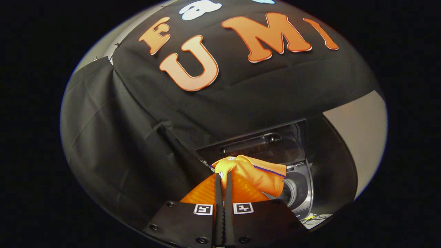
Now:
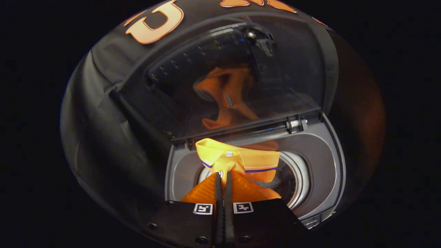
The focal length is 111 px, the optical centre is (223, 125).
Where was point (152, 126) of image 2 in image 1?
[193, 159]
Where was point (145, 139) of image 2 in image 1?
[187, 168]
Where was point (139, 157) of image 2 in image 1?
[182, 182]
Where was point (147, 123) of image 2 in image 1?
[189, 157]
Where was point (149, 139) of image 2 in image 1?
[191, 168]
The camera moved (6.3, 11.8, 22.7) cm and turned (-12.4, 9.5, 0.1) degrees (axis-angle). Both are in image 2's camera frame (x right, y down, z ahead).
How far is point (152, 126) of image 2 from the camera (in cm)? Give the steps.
In image 1: (193, 159)
Lens distortion: too large to triangulate
Estimated depth ≈ 56.6 cm
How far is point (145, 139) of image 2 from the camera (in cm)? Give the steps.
In image 1: (187, 168)
Lens distortion: too large to triangulate
Estimated depth ≈ 51.5 cm
